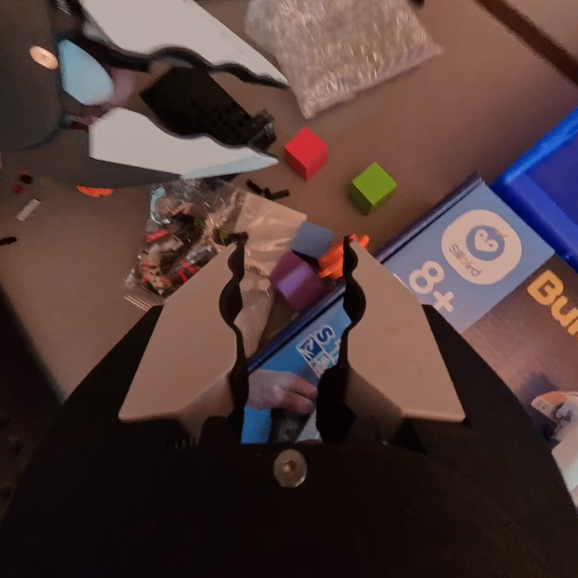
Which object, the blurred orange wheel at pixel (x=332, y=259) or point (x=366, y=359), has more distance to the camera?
the blurred orange wheel at pixel (x=332, y=259)

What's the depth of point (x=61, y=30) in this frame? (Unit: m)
0.110 m

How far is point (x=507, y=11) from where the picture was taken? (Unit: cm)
24.5 cm

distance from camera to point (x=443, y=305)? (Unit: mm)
169 mm

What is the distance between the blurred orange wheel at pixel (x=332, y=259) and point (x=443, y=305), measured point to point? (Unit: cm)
7.3 cm

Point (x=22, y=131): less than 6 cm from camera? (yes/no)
no

